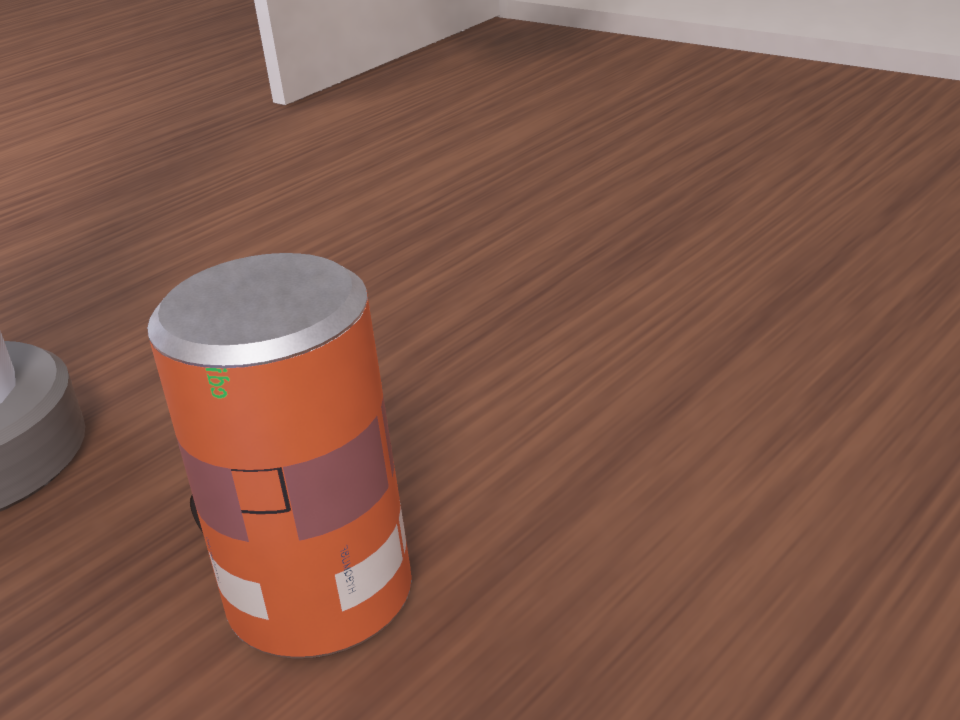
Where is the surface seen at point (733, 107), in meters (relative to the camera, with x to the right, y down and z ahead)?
(0.180, -0.179, 0.793)

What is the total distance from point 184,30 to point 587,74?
1.513 feet

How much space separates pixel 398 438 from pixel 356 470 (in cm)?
13.6

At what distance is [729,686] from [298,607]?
0.452 ft

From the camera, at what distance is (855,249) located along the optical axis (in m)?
0.591

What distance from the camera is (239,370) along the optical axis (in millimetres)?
310

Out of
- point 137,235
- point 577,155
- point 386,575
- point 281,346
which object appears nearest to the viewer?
point 281,346

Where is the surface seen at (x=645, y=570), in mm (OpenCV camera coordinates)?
(59, 75, 396)

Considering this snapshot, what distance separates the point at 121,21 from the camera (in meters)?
1.180

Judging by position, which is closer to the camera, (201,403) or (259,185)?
(201,403)

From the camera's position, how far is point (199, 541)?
43.1cm

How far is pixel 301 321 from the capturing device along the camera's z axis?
12.56 inches

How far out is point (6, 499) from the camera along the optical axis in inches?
17.87

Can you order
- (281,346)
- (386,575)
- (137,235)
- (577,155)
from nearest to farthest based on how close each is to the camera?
(281,346)
(386,575)
(137,235)
(577,155)

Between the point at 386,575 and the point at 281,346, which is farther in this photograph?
the point at 386,575

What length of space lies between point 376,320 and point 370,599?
0.227 m

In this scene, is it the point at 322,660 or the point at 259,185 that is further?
the point at 259,185

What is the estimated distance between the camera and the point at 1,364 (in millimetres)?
465

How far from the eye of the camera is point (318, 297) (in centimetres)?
33.1

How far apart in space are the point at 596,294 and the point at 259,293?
269mm

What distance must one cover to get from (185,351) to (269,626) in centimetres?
10.2

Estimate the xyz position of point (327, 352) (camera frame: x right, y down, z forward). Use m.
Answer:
(-0.043, -0.002, 0.318)

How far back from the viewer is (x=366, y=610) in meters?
0.367
